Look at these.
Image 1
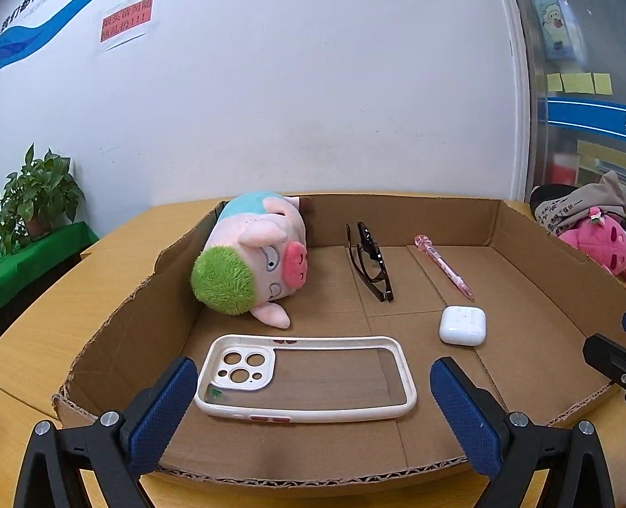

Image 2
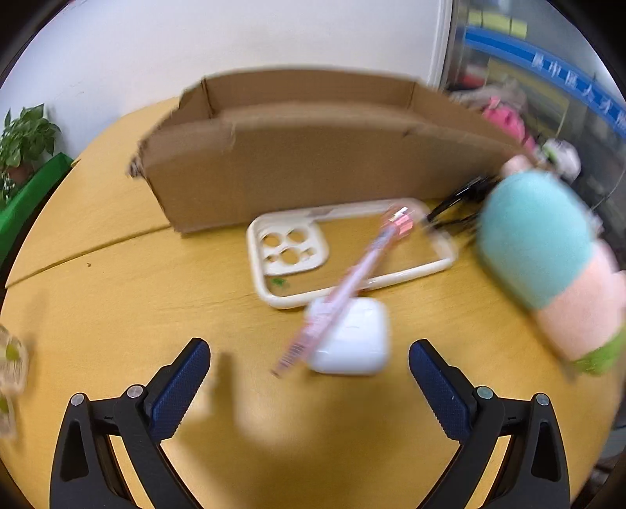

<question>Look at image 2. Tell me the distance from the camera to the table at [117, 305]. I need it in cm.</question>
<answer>13.1 cm</answer>
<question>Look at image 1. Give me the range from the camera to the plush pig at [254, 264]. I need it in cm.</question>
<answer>22.9 cm</answer>
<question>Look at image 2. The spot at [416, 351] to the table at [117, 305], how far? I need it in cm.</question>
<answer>19.0 cm</answer>
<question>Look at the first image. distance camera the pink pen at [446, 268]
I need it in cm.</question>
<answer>32.5 cm</answer>
